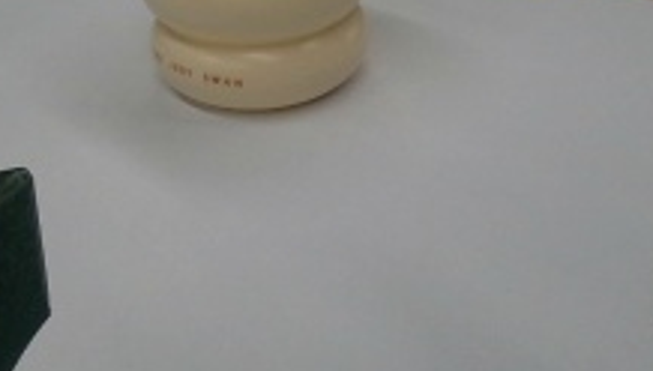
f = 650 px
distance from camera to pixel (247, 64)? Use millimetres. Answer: 268
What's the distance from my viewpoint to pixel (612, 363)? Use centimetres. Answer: 18.8
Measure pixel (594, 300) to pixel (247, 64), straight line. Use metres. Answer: 0.157
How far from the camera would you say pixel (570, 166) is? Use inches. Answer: 10.2
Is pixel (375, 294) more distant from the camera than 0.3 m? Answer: No
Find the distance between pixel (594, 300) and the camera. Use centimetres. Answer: 20.6
